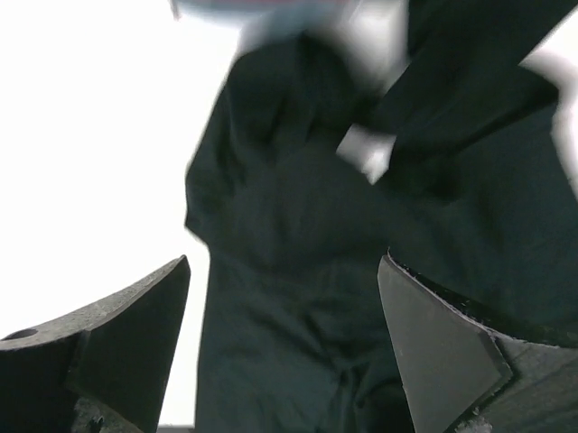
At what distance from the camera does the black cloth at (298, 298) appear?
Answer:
0.306 m
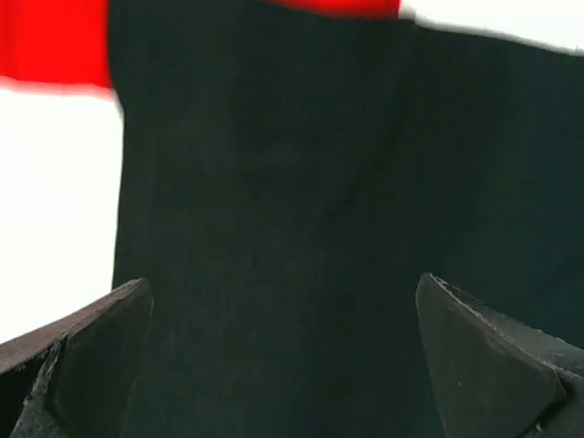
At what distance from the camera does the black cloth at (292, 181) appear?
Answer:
0.294 m
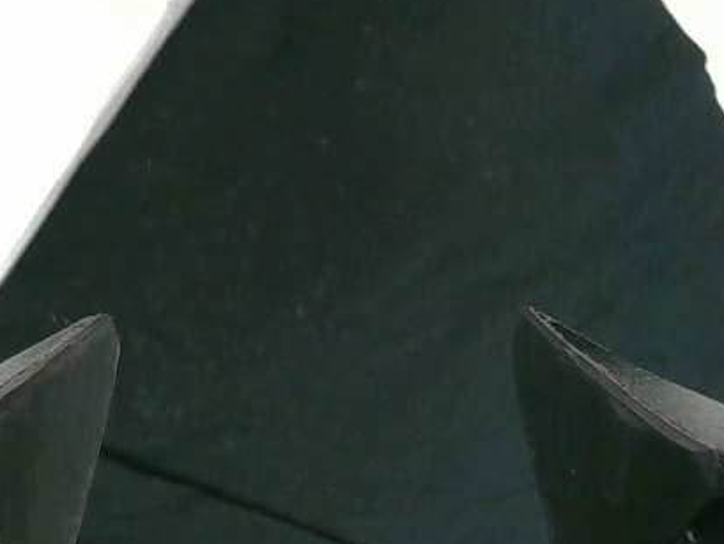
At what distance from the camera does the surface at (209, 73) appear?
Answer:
0.192 m
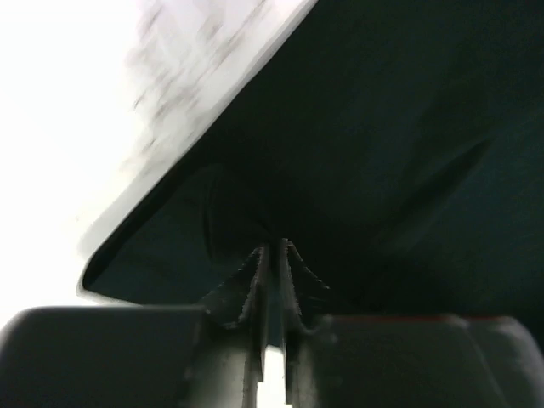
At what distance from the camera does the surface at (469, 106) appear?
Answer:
0.211 m
